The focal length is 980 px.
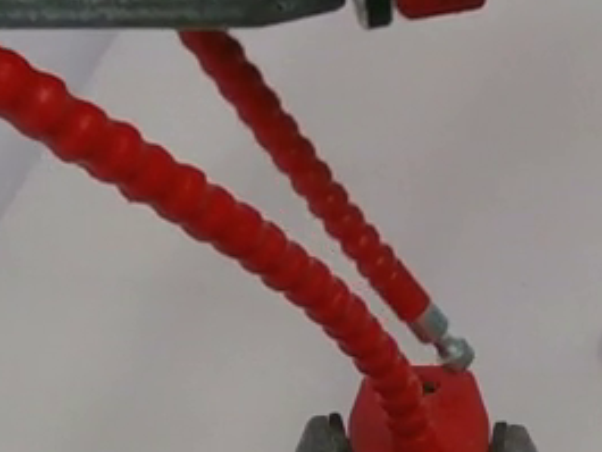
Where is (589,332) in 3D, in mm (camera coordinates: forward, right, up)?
(366, 112, -41)

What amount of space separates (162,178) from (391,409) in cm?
4.4

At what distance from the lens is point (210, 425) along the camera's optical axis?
44.9 centimetres

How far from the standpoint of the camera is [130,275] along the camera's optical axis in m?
0.55

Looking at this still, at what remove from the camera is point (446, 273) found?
42.4 cm

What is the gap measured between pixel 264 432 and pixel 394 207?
12.2 cm

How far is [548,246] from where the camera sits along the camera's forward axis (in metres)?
0.40

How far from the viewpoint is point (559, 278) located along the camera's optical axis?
38.9 centimetres

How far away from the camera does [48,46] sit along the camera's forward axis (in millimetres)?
703

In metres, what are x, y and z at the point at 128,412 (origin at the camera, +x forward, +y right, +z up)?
(0.485, -0.082, -0.091)

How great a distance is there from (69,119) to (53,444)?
17.54 inches

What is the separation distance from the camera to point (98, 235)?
0.59 meters

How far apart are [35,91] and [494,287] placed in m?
0.34

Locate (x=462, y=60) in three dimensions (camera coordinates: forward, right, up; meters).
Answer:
(0.504, 0.084, 0.084)

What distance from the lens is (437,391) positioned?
0.13m

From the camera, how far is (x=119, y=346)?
0.52 metres
